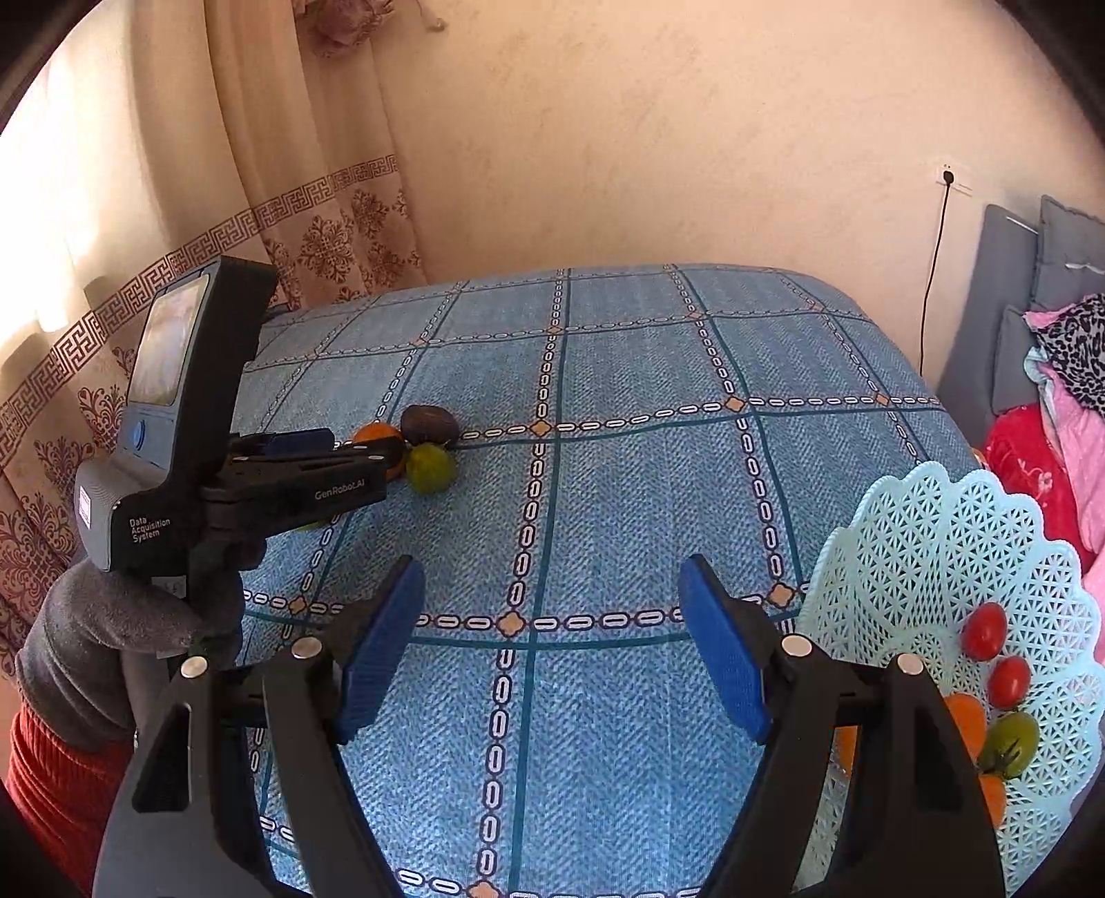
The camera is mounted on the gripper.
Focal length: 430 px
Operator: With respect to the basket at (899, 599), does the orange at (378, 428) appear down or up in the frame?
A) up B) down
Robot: A
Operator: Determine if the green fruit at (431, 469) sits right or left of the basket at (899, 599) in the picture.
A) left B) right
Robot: A
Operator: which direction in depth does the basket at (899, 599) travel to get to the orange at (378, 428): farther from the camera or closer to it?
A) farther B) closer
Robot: A
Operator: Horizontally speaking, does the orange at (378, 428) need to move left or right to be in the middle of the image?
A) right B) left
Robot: A
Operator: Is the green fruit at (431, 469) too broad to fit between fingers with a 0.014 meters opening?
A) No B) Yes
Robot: B
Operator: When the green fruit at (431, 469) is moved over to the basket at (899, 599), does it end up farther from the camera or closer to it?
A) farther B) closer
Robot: B
